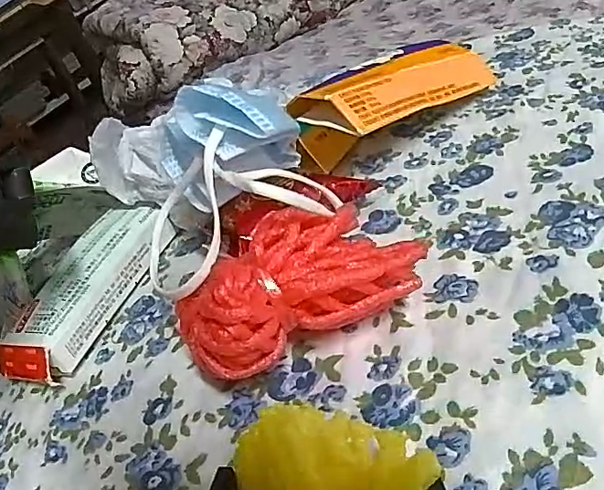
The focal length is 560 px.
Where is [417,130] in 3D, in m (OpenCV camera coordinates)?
(0.053, -0.055, 0.259)

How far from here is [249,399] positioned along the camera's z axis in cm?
16.4

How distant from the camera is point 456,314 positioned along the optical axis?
0.160 meters

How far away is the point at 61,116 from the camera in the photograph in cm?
305.4

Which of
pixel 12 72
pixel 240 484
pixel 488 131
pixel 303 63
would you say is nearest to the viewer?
pixel 240 484

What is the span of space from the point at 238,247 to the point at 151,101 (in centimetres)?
117.1

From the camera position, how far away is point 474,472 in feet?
0.388

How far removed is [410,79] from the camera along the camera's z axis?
9.32 inches

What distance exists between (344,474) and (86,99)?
307.1 cm

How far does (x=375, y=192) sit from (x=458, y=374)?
0.102 metres

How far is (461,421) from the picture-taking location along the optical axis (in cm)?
13.1

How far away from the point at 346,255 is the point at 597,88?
0.556 ft

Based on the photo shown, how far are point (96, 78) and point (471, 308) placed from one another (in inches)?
78.35

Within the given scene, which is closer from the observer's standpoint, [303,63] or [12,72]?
[303,63]

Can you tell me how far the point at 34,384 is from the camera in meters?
0.220

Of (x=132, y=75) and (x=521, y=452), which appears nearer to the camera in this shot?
(x=521, y=452)

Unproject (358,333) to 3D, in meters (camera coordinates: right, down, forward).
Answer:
(0.017, 0.027, 0.169)

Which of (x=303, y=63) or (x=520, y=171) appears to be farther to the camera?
(x=303, y=63)

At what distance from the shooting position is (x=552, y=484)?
108 mm

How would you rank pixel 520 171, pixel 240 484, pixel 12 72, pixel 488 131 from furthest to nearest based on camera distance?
pixel 12 72, pixel 488 131, pixel 520 171, pixel 240 484

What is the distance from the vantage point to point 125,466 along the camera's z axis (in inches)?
6.36

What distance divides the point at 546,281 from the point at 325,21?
4.257 feet

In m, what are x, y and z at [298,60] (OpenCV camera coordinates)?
(-0.009, -0.342, 1.003)
